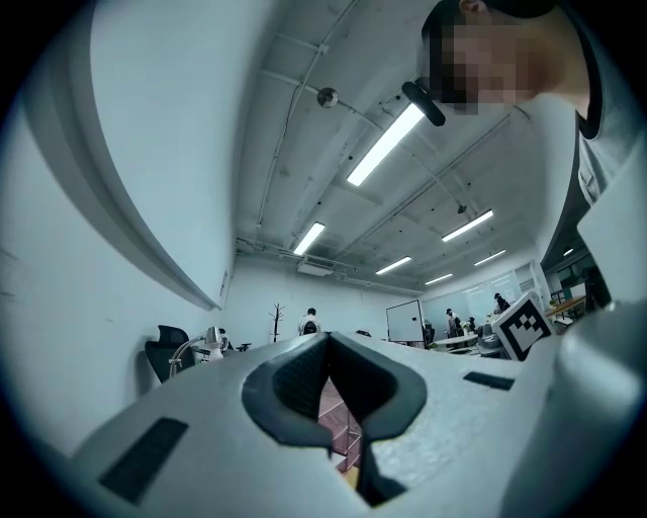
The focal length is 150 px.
Input: Depth-wise, which is further back, the surface at [459, 189] or the surface at [351, 295]? Reply in plain English.
Output: Probably the surface at [351, 295].
Input: what is distance of the surface at [269, 307] to the camera
Reply in plain English.
Output: I'd say 3.96 m.
Input: Ranking the surface at [230, 294] and the surface at [382, 320] by distance from the camera, which comes out farther? Reply in plain English.
Output: The surface at [382, 320], by depth.
Input: The surface at [330, 306] and the surface at [388, 175]: which of them is farther from the lens? Reply in plain English.
Output: the surface at [330, 306]
